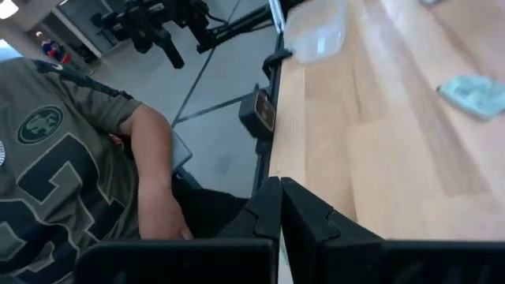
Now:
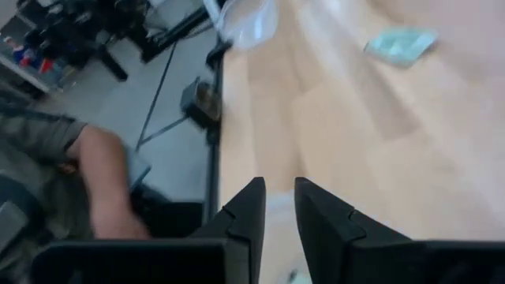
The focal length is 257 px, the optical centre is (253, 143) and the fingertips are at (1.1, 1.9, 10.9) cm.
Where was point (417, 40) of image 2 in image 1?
[497, 97]
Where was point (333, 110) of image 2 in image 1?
[393, 147]
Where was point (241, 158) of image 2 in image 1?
[290, 173]
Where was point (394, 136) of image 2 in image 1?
[457, 191]
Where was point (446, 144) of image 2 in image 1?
out of view
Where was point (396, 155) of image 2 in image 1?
[456, 211]
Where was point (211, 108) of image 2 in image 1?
[267, 119]
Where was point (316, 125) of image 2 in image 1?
[372, 159]
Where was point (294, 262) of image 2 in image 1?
out of view
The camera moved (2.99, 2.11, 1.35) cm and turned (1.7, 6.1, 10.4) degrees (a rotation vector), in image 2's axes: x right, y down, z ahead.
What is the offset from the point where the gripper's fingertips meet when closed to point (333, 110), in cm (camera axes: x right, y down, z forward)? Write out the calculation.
Same point in image 1: (393, 147)
Lens distortion: small
Without the rotation = (393, 147) rotated by (-1.7, -6.1, -10.4) degrees = (359, 133)
Parallax in x = 359 - 333 = 26 px
Pixels from centre = 359 - 253 = 106 px
Depth = (focal length · move right - pixels from centre · move ahead) / parallax = (257 · 2.99 - 106 · 1.35) / 26 = (768.43 - 143.1) / 26 = 625.33 / 26 = 24.1 cm
Right of the camera = (x - centre x) · depth / focal length = (333 - 253) · 24.1 / 257 = 7.5 cm
Down from the camera = (y - centre y) · depth / focal length = (110 - 143) · 24.1 / 257 = -3.1 cm
Offset = (right, down, depth) - fingertips = (7.5, -3.1, 24.1) - (1.1, 1.9, 10.9) = (6.4, -5.0, 13.2) cm
Between the fingers? no
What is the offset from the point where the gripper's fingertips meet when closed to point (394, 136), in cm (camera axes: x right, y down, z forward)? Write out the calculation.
Same point in image 1: (457, 191)
Lens distortion: small
Without the rotation = (457, 191) rotated by (-1.7, -6.1, -10.4) degrees = (422, 162)
Parallax in x = 422 - 394 = 28 px
Pixels from centre = 422 - 253 = 169 px
Depth = (focal length · move right - pixels from centre · move ahead) / parallax = (257 · 2.99 - 169 · 1.35) / 28 = (768.43 - 228.15) / 28 = 540.28 / 28 = 19.3 cm
Right of the camera = (x - centre x) · depth / focal length = (394 - 253) · 19.3 / 257 = 10.6 cm
Down from the camera = (y - centre y) · depth / focal length = (136 - 143) · 19.3 / 257 = -0.5 cm
Offset = (right, down, depth) - fingertips = (10.6, -0.5, 19.3) - (1.1, 1.9, 10.9) = (9.5, -2.4, 8.4) cm
Between the fingers? no
